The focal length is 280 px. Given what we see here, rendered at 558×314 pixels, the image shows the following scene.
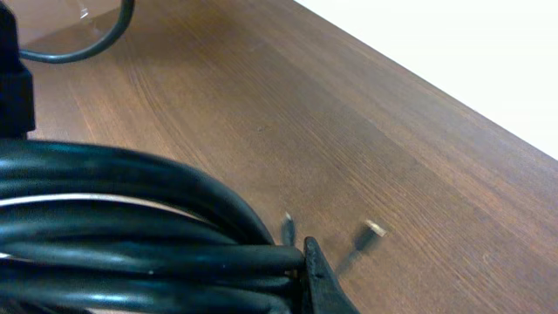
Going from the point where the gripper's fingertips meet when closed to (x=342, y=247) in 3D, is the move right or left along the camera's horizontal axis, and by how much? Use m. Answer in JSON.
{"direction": "right", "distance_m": 0.082}

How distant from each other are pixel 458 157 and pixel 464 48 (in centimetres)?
16.3

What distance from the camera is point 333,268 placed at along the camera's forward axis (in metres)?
0.340

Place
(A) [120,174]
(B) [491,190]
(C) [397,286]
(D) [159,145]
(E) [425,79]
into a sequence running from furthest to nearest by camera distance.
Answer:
(E) [425,79] → (D) [159,145] → (B) [491,190] → (C) [397,286] → (A) [120,174]

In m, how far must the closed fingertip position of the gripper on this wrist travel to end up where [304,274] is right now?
0.027

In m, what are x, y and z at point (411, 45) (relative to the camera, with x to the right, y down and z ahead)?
(0.233, -0.191, 0.489)

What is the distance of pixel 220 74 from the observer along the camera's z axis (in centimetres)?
55.0

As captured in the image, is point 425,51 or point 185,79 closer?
point 425,51

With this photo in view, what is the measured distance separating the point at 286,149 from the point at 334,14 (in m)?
0.345

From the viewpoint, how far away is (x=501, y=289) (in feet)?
1.031

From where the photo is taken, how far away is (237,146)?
45.0cm

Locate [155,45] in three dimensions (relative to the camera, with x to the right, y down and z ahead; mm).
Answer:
(-267, -242, 620)

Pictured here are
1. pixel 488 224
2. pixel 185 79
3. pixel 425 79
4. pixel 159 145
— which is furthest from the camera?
pixel 185 79

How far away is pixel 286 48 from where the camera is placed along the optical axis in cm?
58.0

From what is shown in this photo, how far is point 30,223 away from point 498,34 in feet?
1.643

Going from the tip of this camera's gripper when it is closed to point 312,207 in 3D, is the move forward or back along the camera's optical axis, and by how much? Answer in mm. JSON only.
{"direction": "forward", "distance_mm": 291}

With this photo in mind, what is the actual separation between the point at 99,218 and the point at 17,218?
16 mm

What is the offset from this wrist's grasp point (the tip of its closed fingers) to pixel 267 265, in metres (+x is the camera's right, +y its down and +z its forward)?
(-0.002, -0.006, -0.021)

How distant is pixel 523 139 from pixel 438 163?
139mm

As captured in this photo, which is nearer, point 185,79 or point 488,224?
point 488,224

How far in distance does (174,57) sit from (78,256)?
1.977ft

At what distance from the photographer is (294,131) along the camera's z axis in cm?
46.0

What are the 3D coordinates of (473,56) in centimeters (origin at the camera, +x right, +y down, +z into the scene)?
(29.0, -14.7, 41.3)

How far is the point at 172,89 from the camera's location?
21.13 inches

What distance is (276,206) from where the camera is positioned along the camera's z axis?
390 millimetres

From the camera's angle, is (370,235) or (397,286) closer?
(397,286)

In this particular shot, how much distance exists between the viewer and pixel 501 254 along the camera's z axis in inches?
13.13
